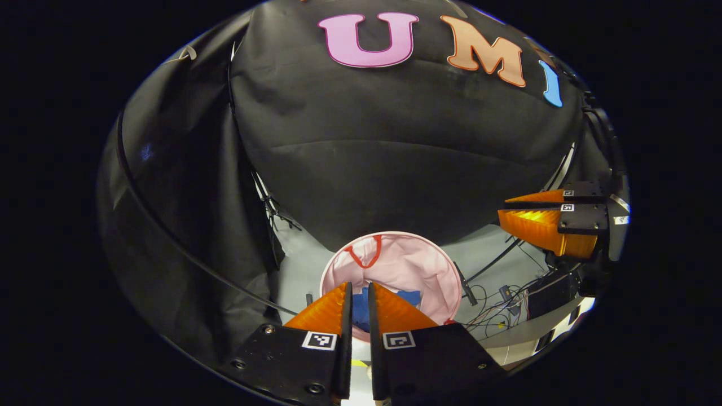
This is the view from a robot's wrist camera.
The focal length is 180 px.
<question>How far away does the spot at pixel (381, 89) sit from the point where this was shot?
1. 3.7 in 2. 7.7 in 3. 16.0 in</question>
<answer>3</answer>
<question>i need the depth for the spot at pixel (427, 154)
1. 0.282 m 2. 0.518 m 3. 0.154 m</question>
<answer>2</answer>
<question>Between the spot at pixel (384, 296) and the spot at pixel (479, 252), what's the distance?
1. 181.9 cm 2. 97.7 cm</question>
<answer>2</answer>
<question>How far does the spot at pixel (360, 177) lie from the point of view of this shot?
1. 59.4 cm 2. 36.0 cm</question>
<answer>1</answer>
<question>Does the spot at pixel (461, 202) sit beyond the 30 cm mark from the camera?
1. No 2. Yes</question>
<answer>2</answer>
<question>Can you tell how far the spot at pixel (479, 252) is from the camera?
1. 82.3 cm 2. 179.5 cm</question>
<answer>1</answer>
